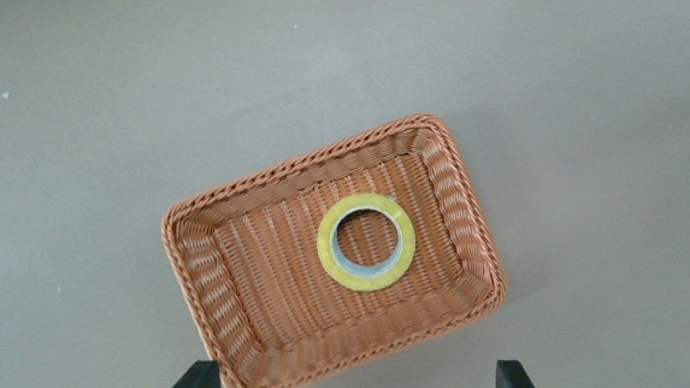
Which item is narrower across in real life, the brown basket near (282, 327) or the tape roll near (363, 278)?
tape roll
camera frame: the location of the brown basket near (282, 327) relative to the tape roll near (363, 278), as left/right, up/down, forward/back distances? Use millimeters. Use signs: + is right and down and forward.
[-102, 68, 48]
